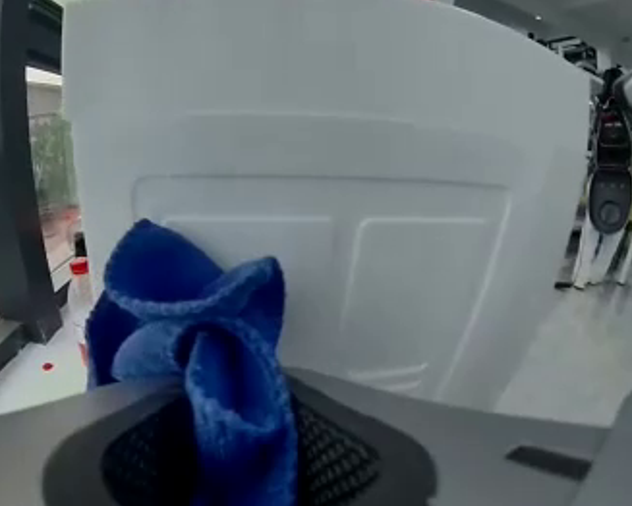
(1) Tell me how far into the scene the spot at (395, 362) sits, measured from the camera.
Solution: roughly 15.9 cm
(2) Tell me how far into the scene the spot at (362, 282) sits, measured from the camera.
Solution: roughly 13.4 cm
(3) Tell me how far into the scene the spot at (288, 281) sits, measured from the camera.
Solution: roughly 12.4 cm
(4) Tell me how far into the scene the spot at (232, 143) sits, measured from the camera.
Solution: roughly 9.7 cm
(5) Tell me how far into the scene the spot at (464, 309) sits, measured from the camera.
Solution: roughly 15.9 cm
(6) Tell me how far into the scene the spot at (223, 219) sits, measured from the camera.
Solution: roughly 10.7 cm
